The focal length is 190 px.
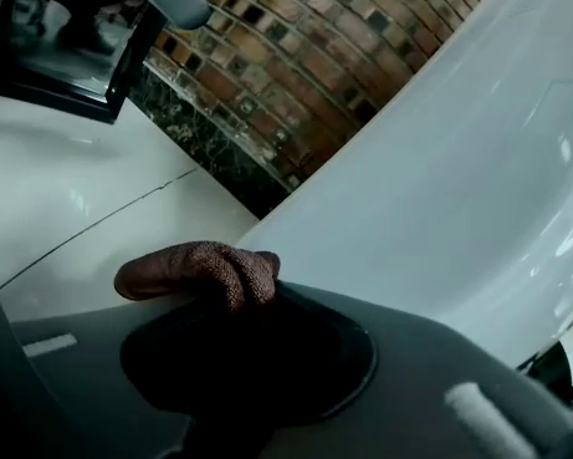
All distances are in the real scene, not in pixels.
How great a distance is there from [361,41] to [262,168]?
37.7 centimetres

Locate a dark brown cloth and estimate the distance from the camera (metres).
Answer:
[204, 273], 0.091 metres

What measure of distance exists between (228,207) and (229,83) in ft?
0.999

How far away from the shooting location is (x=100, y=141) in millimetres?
230

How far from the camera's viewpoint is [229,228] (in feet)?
1.310

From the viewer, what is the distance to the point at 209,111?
37.9cm

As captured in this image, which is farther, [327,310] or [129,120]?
[129,120]

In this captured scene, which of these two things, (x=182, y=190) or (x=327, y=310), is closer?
(x=327, y=310)

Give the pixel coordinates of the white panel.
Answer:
[472,151]

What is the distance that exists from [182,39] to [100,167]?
39.2 centimetres

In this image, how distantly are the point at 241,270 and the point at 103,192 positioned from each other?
300 mm

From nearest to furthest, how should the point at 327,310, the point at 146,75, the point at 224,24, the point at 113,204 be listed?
the point at 327,310
the point at 113,204
the point at 224,24
the point at 146,75

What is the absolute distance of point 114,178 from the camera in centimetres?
23.4

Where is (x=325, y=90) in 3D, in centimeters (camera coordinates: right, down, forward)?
(9.7, -30.0, 34.6)

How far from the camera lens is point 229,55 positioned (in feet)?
1.001

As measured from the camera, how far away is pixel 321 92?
34.9cm

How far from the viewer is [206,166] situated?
17.42 inches

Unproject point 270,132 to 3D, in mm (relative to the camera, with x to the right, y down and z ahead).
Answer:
(-33, -229, 405)

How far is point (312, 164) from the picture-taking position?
0.441m
